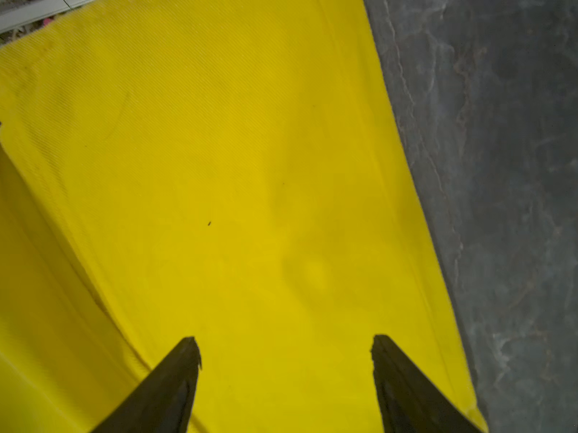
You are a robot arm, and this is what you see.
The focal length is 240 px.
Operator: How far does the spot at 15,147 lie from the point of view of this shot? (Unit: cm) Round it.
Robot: ~13 centimetres
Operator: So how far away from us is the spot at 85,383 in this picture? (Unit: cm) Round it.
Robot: ~15 centimetres
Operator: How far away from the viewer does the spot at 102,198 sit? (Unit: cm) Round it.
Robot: ~14 centimetres
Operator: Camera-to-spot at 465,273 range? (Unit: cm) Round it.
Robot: ~15 centimetres
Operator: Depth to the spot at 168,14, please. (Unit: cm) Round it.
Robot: ~12 centimetres
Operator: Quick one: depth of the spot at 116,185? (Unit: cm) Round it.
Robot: ~14 centimetres
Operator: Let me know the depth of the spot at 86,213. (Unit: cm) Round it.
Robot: ~14 centimetres
